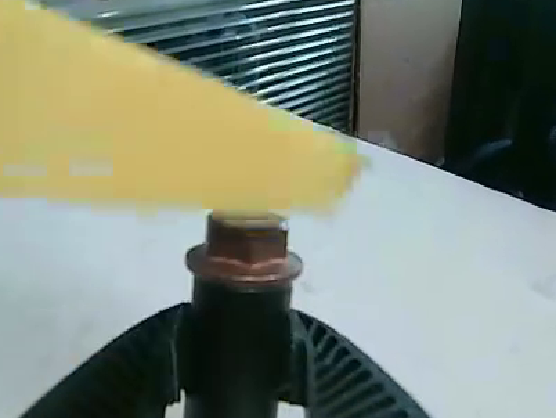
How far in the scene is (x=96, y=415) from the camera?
9.4 centimetres

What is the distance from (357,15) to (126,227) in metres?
0.89

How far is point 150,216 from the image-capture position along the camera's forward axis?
0.41 m

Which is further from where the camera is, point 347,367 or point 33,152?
point 347,367

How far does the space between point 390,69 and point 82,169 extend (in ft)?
4.18

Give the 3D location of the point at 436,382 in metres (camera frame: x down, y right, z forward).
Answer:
(0.083, 0.075, 0.298)

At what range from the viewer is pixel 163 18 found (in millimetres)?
917

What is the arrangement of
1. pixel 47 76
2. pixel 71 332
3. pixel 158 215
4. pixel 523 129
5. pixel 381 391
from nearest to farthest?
pixel 47 76, pixel 381 391, pixel 71 332, pixel 158 215, pixel 523 129

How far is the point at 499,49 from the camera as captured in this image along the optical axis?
168.8 cm

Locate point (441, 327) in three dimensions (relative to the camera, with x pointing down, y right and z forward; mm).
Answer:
(63, 87, 335)

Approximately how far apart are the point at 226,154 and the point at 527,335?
28.2 cm

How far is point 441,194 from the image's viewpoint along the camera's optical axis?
476 millimetres

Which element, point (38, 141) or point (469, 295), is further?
point (469, 295)

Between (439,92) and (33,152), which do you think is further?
(439,92)

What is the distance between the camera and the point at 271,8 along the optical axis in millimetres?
1054

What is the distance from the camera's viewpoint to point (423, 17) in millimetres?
1345

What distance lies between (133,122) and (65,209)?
1.109ft

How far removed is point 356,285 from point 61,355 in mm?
165

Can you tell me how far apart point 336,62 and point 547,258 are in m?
0.85

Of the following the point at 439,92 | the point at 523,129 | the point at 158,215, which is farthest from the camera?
the point at 439,92

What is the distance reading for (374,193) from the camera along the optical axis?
466 millimetres

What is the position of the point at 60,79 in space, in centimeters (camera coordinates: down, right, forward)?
(-1.7, -2.8, 8.0)

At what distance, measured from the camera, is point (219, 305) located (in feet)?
0.38
